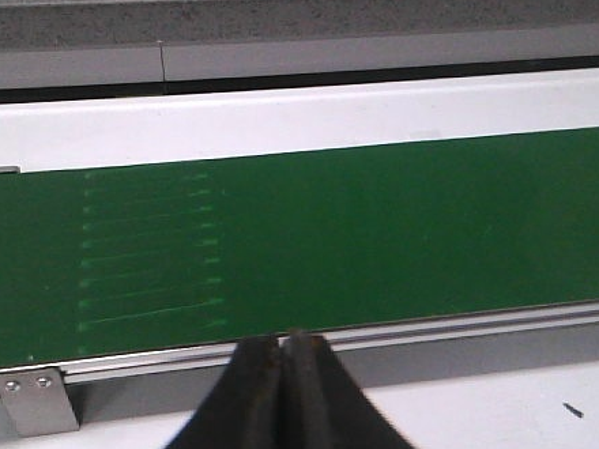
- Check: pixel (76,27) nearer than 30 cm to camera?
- no
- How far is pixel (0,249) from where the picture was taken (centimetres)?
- 39.0 cm
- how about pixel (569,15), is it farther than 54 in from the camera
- no
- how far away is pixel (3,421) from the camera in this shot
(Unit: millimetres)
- 390 mm
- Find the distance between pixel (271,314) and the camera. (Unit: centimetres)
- 37.0 cm
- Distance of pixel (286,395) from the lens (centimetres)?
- 10.8 cm
